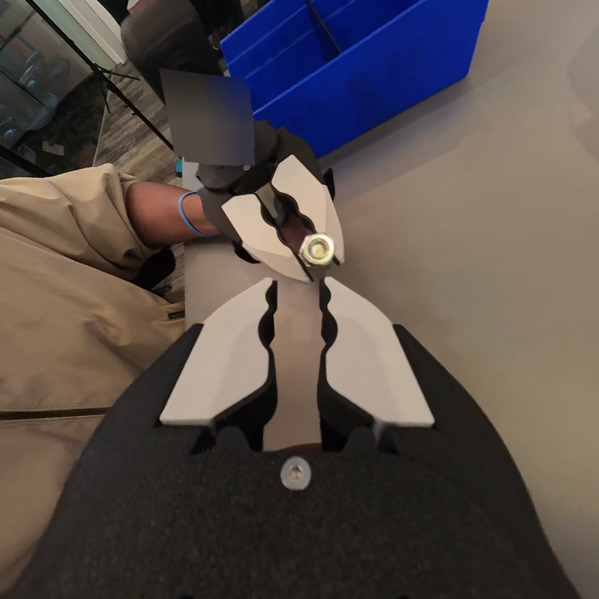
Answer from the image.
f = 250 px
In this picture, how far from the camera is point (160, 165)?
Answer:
Roughly 2151 mm from the viewpoint.
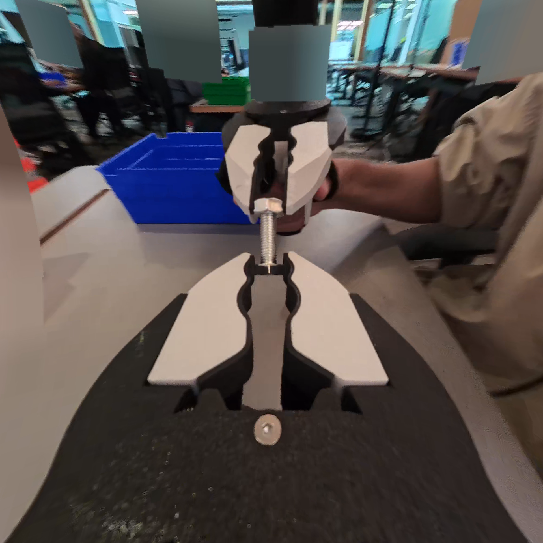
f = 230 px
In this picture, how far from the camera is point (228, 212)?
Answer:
Roughly 394 mm from the viewpoint.
